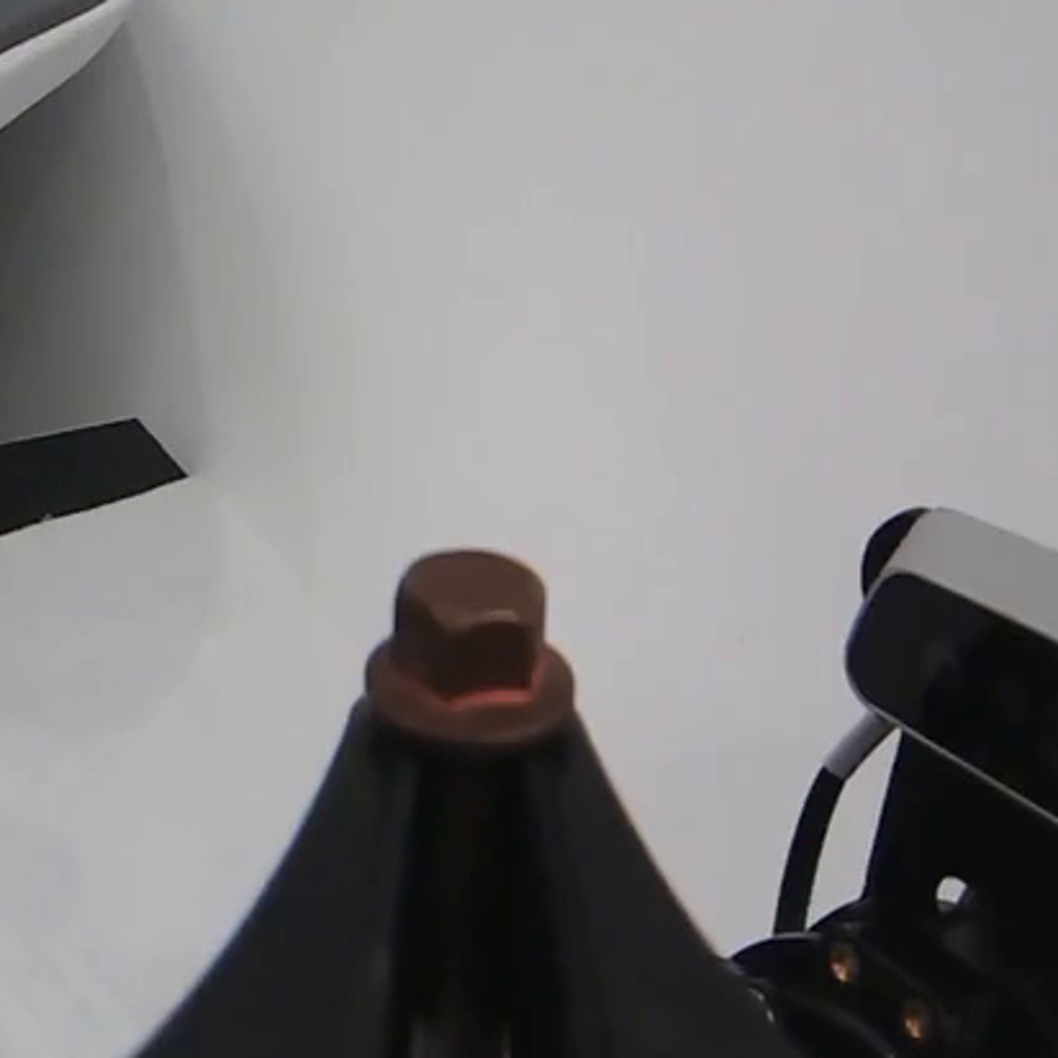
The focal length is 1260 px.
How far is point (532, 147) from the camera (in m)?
0.520
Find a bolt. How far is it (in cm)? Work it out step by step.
Location: (468, 615)
Edges: (467, 553), (467, 704)
Size in pixels = 704 − 553 = 151 px
Actual size ≈ 1.2 cm
Distance from the camera = focal length × actual size ÷ size in pixels = 1260 × 1.2 ÷ 151 = 10.0 cm
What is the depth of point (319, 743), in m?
0.572
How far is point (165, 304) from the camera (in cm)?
62.2
